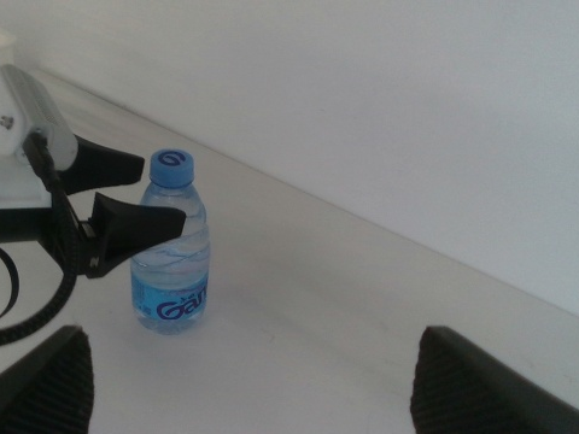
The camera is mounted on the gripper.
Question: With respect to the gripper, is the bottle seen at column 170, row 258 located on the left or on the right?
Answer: left

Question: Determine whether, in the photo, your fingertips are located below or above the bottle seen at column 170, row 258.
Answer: below

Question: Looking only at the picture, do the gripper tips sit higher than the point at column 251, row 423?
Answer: yes

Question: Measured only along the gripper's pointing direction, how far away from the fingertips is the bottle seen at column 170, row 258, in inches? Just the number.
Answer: 11.0

